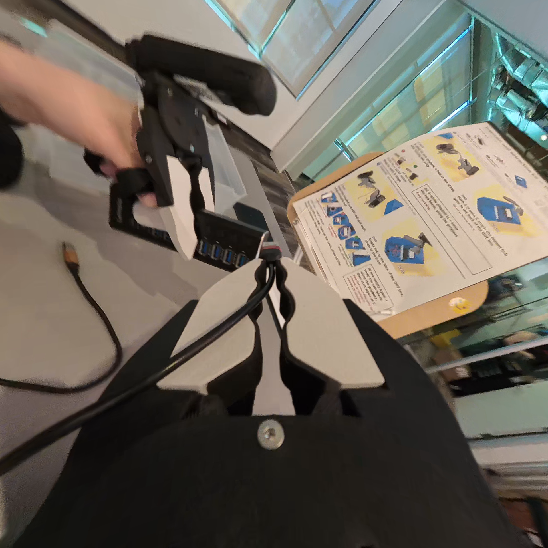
the spot at pixel <39, 411> observed depth:
20 centimeters
the spot at pixel <488, 436> distance from viewpoint:
297 centimeters
the spot at pixel <378, 81> → the spot at pixel <511, 482> length:
549 centimeters
the spot at pixel <229, 355> z distance from camera:
7 centimeters
the spot at pixel <537, 18> camera depth:
190 centimeters
the spot at pixel <511, 482> distance from lens:
305 centimeters
the spot at pixel <229, 355> → the spot at pixel <488, 436> length:
453 centimeters
Distance (the spot at pixel <46, 147>, the spot at pixel <39, 411>):
29 centimeters
